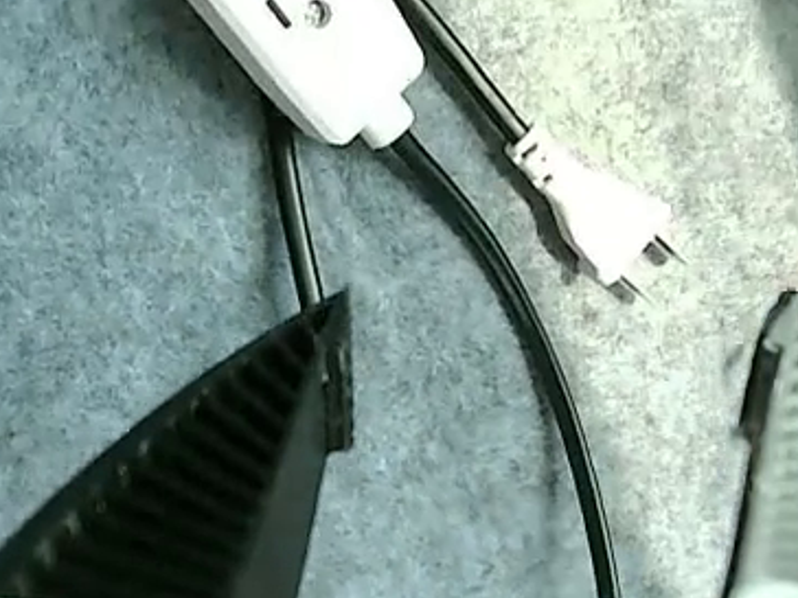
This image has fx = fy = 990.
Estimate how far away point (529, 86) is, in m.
0.22
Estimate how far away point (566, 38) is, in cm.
22.5
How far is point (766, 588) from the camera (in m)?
0.08
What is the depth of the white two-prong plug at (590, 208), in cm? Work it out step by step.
True span ≈ 4.0 cm
Endpoints: (512, 144), (643, 252)
Span in the image = sqrt((643 - 512)^2 + (252 - 144)^2) = 170 px
Distance from the camera = focal length * true span / span in the image = 990 * 4.0 / 170 = 23.3 cm
